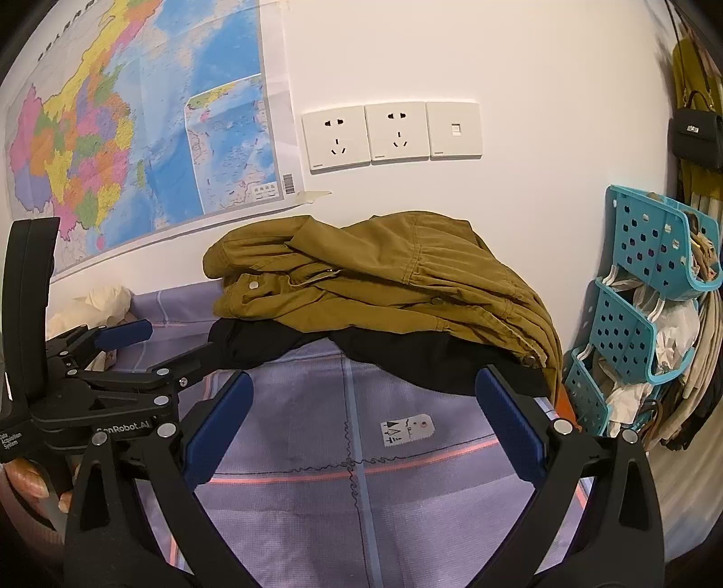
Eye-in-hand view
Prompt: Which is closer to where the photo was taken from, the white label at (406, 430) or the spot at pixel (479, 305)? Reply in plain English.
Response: Of the white label at (406, 430) and the spot at pixel (479, 305), nearest the camera position is the white label at (406, 430).

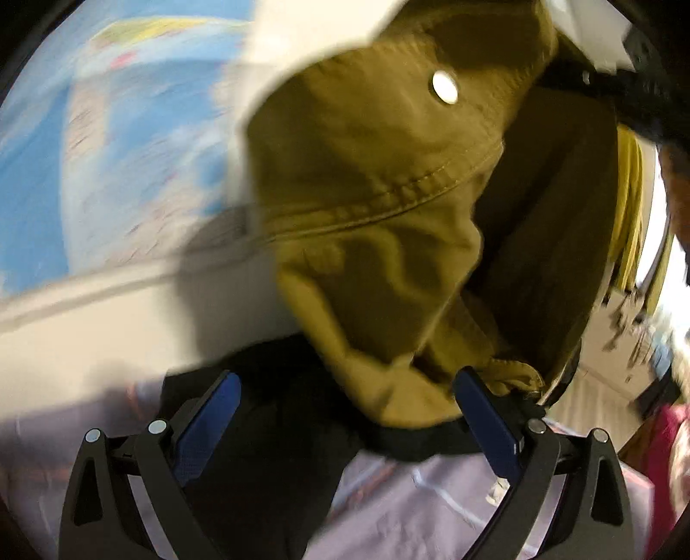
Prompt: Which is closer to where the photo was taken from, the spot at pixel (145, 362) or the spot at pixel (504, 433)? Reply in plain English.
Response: Of the spot at pixel (145, 362) and the spot at pixel (504, 433), nearest the camera position is the spot at pixel (504, 433).

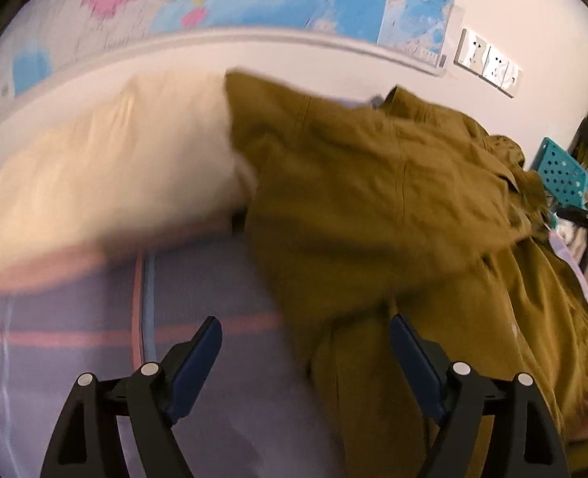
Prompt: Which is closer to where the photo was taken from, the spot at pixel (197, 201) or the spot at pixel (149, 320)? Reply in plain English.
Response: Of the spot at pixel (197, 201) and the spot at pixel (149, 320), nearest the camera position is the spot at pixel (149, 320).

